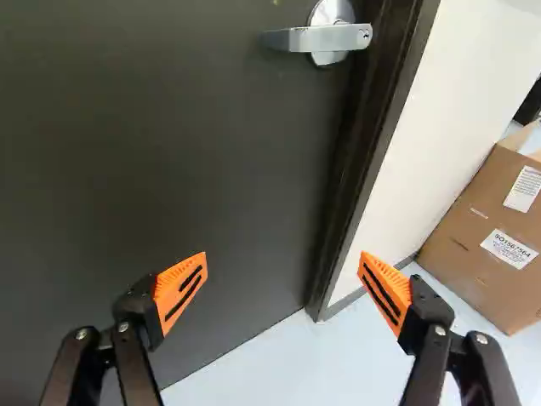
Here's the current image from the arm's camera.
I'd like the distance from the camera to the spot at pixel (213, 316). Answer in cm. 55.6 centimetres
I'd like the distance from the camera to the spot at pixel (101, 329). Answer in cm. 38.0 centimetres
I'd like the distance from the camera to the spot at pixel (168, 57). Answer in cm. 23.7 centimetres
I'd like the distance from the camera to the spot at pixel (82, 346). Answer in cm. 9.5 centimetres
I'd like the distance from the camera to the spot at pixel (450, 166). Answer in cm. 61.3 centimetres
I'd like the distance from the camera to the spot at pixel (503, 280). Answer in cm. 76.2 centimetres
